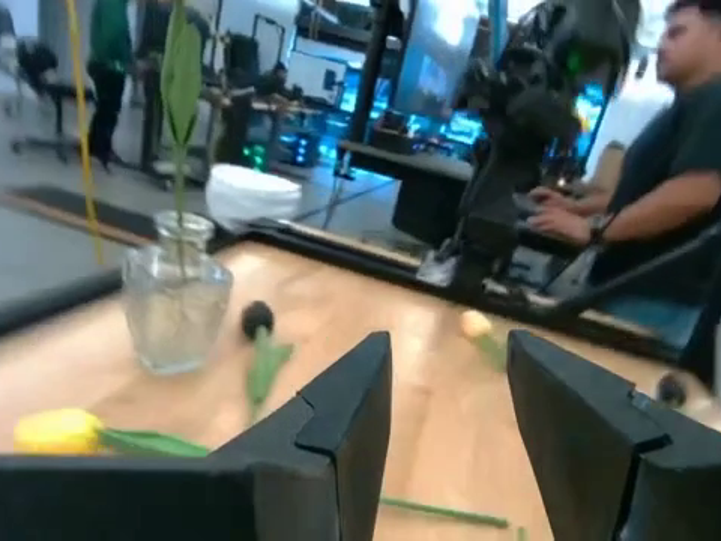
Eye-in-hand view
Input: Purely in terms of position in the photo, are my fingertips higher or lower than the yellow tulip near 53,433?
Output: higher
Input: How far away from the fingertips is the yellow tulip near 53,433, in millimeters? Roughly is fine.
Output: 285
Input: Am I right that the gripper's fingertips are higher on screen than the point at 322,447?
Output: yes
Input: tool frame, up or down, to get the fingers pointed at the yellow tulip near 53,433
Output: down
